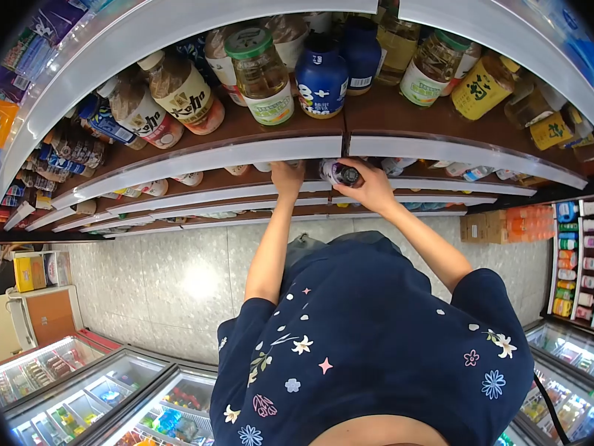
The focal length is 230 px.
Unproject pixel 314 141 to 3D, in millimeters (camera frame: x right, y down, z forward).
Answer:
(37, -174, 467)

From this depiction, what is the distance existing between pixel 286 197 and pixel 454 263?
349 mm

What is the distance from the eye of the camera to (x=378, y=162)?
602 mm

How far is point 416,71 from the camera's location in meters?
0.230

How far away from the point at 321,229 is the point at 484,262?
138.8 cm

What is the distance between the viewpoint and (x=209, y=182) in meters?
0.679

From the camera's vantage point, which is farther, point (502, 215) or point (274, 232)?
point (502, 215)

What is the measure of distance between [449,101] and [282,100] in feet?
1.021

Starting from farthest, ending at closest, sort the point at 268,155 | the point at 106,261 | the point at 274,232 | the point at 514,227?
1. the point at 106,261
2. the point at 514,227
3. the point at 268,155
4. the point at 274,232

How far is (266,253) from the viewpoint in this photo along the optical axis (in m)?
0.415

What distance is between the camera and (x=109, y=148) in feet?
1.178

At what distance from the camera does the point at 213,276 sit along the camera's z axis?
5.106 feet

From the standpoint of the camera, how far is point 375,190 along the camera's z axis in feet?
1.312

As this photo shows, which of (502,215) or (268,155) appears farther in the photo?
(502,215)

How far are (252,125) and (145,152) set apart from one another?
0.227m

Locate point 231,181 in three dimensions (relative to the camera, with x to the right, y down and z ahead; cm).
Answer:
(-20.0, -12.7, 66.8)

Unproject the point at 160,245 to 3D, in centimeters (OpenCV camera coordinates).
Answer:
(-113.4, 16.7, 163.9)

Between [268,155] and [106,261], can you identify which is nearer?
[268,155]

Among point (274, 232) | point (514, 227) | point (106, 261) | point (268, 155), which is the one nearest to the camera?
point (274, 232)

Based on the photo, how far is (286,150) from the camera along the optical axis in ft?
1.570

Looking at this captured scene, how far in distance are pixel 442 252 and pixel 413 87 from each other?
0.898 feet

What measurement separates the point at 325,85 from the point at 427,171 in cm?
51.7

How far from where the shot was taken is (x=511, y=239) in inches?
33.58
